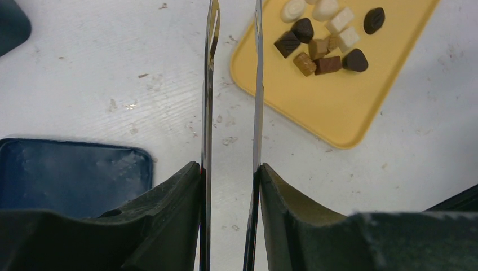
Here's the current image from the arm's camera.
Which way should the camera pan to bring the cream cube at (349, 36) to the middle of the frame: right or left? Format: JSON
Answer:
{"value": "right"}
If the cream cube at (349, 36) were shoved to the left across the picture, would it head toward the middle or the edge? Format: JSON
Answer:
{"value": "the middle"}
